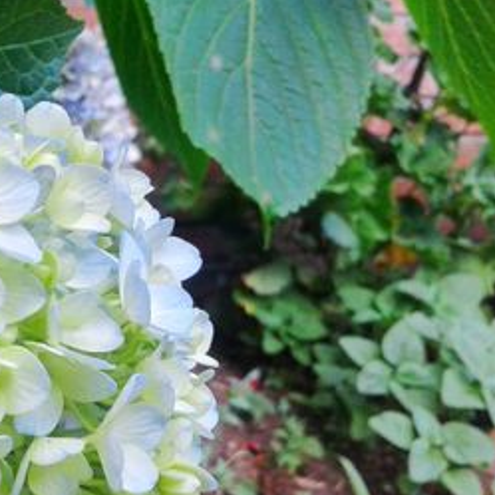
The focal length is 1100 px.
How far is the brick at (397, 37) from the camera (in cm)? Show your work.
Edges: (397, 17), (407, 57)
Real size ≈ 9.3 cm
Size in the image = √((407 - 397)² + (57 - 17)²) = 41 px
Distance from the camera = focal length · real size / size in the image = 1100 · 9.3 / 41 = 249.5 cm
